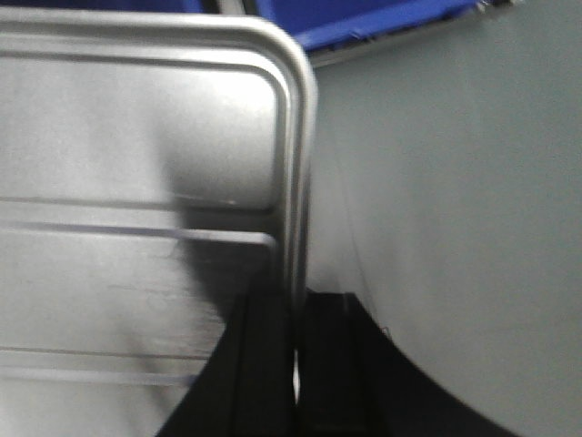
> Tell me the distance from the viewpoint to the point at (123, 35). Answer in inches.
Somewhere near 4.3 in.
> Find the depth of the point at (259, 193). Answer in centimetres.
13.0 cm, roughly.
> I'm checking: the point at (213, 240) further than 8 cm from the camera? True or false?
true
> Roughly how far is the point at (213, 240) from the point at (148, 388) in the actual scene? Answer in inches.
Around 2.2 in.
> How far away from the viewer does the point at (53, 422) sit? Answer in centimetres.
15.3 cm from the camera.
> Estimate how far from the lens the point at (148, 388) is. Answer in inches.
Maybe 5.8 in.
